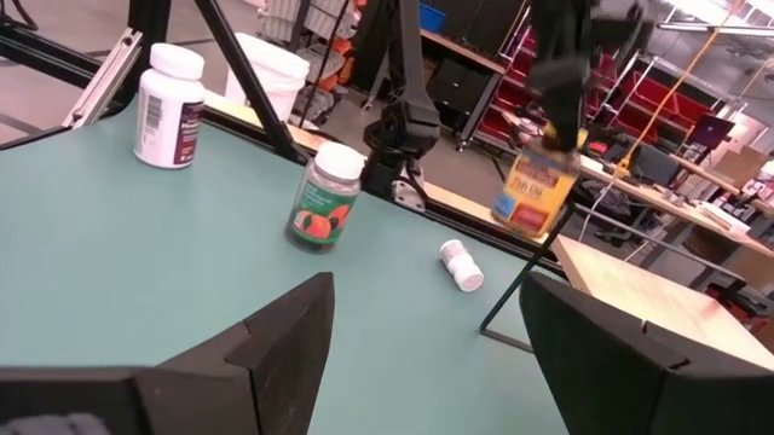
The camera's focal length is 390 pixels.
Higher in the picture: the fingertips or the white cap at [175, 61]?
the white cap at [175, 61]
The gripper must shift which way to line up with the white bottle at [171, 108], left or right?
left
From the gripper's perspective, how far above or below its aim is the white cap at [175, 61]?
up by 6.9 centimetres
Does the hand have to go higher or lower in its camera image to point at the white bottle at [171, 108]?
up
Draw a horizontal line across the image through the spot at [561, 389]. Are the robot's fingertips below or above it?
above
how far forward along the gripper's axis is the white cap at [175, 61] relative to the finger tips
34.8 centimetres
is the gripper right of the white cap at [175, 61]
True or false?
true
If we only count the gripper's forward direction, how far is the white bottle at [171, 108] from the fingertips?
34.2 centimetres
